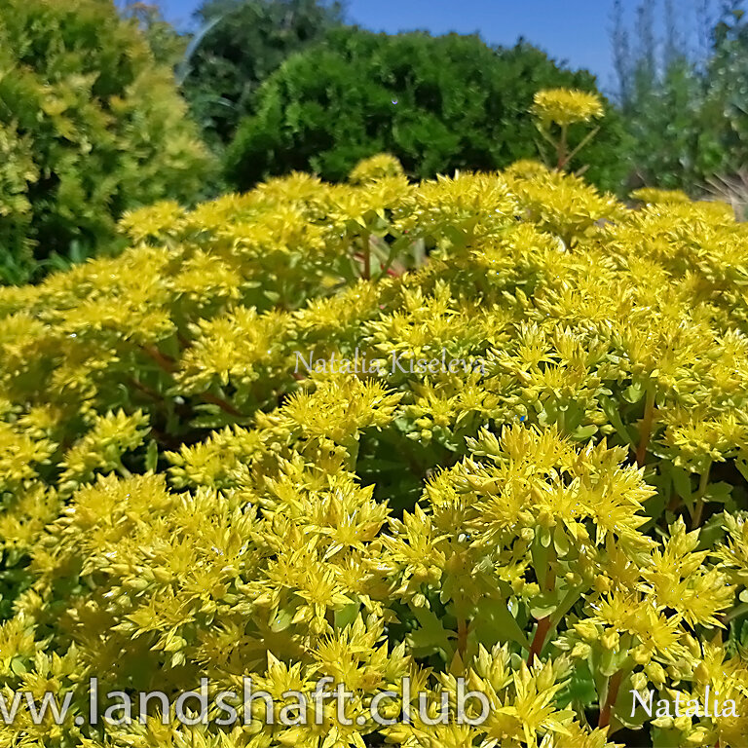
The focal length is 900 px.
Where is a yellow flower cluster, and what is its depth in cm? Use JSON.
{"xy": [566, 106], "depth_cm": 64.8}
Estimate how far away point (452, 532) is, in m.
0.434
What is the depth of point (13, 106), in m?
0.950
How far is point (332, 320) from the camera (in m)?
0.543
